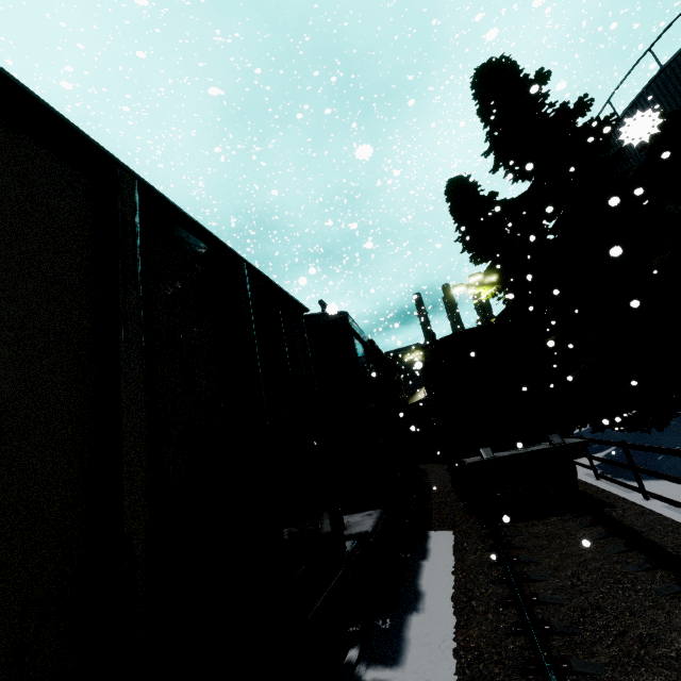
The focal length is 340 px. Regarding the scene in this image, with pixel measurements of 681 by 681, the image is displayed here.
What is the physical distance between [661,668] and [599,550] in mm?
2959

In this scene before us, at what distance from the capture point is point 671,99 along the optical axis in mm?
12602

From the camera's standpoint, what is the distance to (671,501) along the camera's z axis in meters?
7.16

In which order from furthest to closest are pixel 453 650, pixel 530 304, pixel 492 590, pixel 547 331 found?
1. pixel 547 331
2. pixel 530 304
3. pixel 492 590
4. pixel 453 650

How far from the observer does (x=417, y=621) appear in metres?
4.80

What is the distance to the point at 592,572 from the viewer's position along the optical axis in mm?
5125

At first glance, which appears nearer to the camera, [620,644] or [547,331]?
[620,644]

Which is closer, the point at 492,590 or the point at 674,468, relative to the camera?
the point at 492,590

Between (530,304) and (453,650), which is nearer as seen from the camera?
(453,650)

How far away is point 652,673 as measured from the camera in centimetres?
317

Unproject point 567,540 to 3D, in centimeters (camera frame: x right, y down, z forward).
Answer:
(432, 379, 647)

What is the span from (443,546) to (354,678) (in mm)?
4543

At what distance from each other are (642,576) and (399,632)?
3.48 m

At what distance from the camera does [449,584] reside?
5.87 m

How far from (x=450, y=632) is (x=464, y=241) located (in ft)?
62.6

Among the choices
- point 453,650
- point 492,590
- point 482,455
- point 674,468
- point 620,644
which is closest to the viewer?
point 620,644

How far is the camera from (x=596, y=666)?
3365 millimetres

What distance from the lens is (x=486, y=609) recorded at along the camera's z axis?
4785mm

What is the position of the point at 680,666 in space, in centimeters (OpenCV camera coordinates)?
(317, 304, 318)

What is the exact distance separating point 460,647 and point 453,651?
98 mm

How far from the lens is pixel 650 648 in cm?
346

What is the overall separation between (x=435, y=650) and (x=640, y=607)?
253cm

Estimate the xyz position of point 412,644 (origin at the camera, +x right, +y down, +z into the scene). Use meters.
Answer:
(0.92, 3.88, 4.35)
